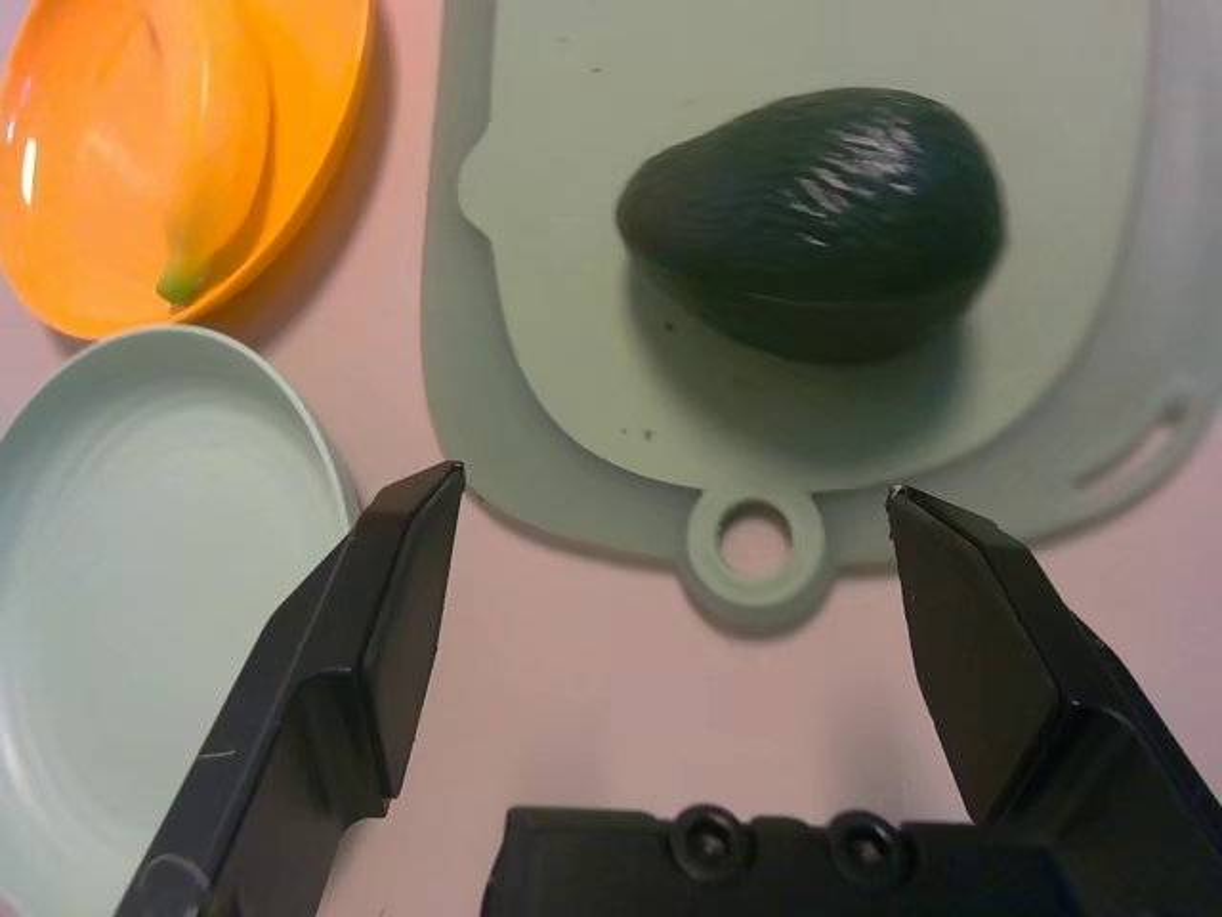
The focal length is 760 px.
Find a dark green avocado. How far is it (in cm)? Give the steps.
Location: (829, 228)
Endpoints: (674, 294), (987, 164)
Size in pixels = √((987 − 674)² + (294 − 164)²) = 339 px
True size ≈ 7.3 cm
Depth = focal length × true size ÷ size in pixels = 760 × 7.3 ÷ 339 = 16.4 cm
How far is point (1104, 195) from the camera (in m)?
0.18
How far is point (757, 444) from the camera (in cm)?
20.6
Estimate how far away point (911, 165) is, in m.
0.15
